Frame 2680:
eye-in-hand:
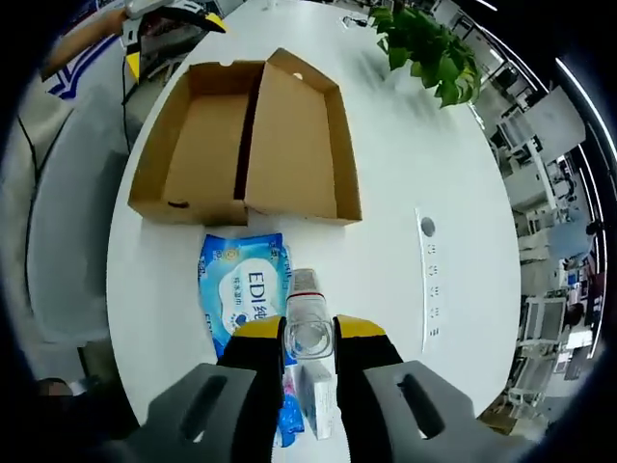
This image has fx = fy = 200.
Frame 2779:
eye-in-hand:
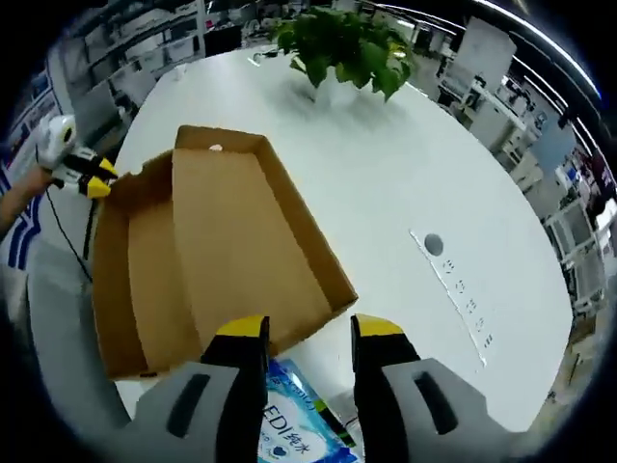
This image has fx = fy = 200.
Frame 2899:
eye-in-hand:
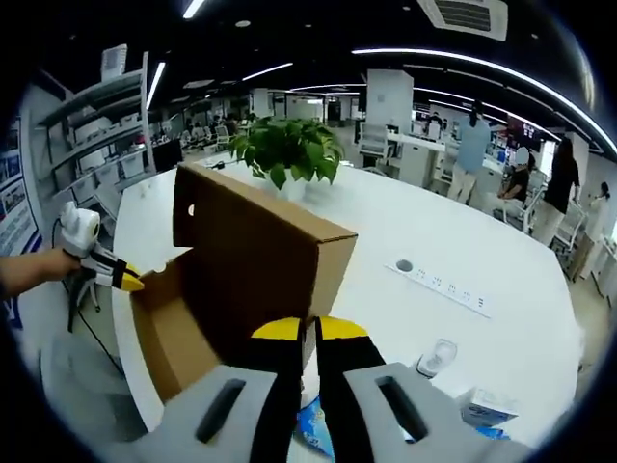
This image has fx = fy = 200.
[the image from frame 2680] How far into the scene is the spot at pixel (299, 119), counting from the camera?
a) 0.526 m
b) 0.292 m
b

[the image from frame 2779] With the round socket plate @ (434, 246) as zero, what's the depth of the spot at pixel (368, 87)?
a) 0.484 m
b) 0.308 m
b

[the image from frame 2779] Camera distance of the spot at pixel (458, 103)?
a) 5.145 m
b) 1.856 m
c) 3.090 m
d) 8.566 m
b

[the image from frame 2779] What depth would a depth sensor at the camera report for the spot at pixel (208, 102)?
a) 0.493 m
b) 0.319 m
a

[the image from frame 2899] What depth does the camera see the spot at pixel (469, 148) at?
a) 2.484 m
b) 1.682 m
b

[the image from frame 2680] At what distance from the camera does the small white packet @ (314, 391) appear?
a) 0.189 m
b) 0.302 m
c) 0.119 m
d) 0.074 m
a

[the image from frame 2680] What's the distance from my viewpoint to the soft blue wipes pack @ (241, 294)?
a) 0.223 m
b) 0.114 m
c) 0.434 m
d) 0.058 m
a

